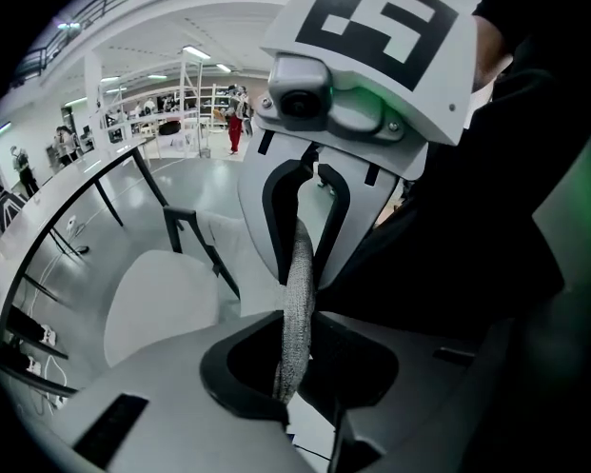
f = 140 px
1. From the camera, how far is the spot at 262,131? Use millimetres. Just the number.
100
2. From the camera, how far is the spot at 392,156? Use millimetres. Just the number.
84
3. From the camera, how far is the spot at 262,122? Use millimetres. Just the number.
97
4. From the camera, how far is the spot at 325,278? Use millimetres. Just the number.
115
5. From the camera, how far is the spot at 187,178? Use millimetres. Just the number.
1647
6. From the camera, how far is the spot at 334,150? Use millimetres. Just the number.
95
